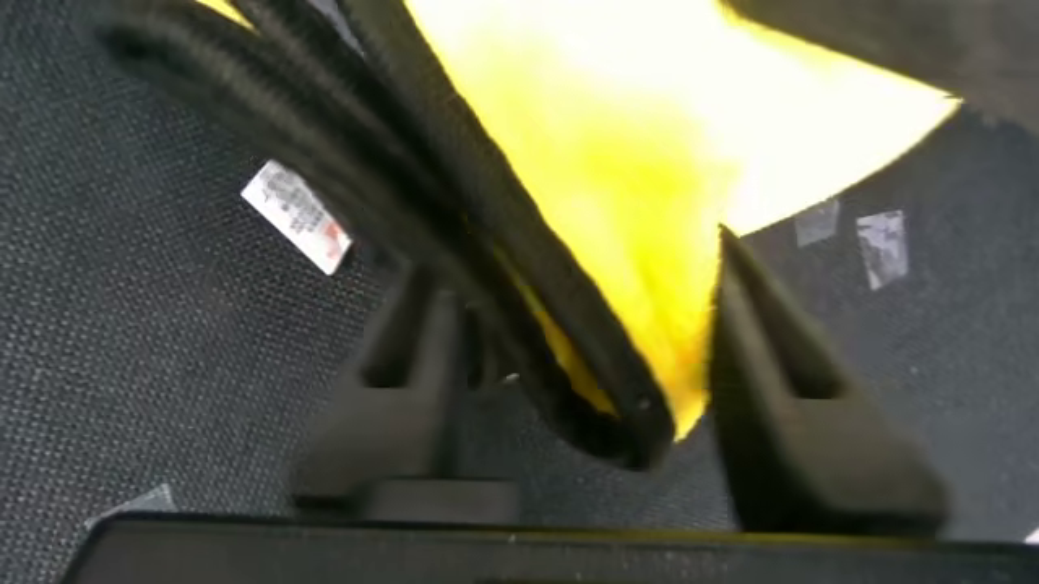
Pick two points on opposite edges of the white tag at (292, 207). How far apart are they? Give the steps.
True size ≈ 2.4 cm
Edge pixels: (255, 173), (345, 256)
Size in pixels = √((345 - 255)² + (256 - 173)²) = 122 px
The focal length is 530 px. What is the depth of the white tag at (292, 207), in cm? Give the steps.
Distance = focal length × true size / size in pixels = 530 × 2.4 / 122 = 10.4 cm
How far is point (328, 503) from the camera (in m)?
0.063
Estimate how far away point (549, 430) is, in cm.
14.4
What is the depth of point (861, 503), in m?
0.063
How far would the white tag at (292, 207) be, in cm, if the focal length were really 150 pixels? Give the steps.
Distance = focal length × true size / size in pixels = 150 × 2.4 / 122 = 3.0 cm
